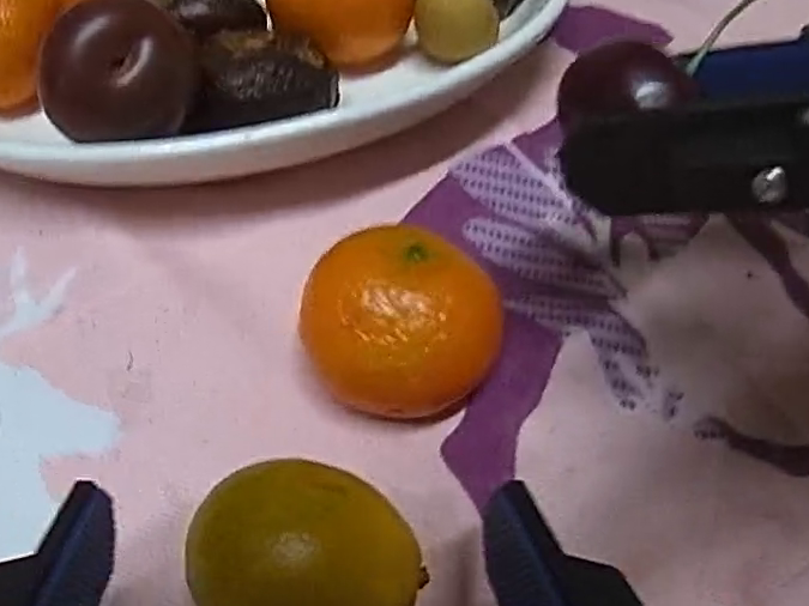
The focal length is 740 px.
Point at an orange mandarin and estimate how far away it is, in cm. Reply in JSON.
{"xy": [402, 319], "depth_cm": 14.3}
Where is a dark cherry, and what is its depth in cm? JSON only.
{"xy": [625, 84], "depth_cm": 11.6}
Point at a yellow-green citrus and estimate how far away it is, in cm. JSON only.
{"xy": [301, 563], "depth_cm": 11.2}
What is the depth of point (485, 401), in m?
0.16
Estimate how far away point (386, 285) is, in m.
0.14
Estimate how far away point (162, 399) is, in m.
0.17
